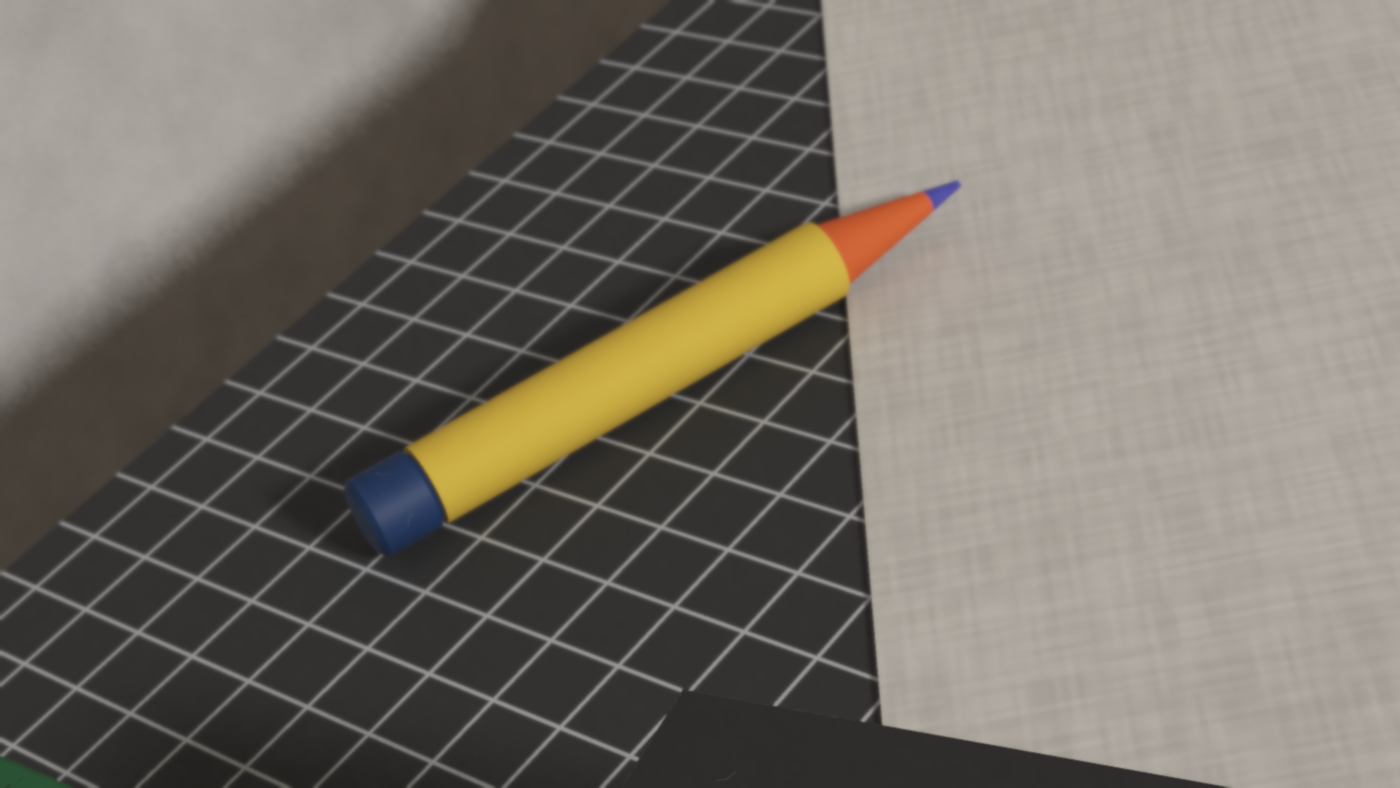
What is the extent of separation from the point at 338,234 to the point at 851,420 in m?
0.321

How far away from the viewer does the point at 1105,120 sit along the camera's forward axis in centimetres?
42.8

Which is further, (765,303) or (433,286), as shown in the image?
(433,286)

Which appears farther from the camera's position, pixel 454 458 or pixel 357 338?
pixel 357 338

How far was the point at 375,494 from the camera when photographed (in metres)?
0.377

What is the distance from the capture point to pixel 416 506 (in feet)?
1.242

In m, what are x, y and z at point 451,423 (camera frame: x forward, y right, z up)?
(0.386, -0.037, -0.004)

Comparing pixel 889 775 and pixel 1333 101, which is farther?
pixel 1333 101

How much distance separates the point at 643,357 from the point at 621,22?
370mm

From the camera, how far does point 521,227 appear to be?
44.9cm

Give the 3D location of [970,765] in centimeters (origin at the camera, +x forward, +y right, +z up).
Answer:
(23.8, 2.5, -3.4)

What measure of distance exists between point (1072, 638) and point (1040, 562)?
1.6 centimetres

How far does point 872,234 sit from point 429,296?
0.266 feet

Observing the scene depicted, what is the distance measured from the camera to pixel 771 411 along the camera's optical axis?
1.282 feet

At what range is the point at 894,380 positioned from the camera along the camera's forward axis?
1.271 ft

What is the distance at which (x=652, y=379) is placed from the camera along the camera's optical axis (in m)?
0.390

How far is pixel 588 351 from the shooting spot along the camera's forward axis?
0.391 m
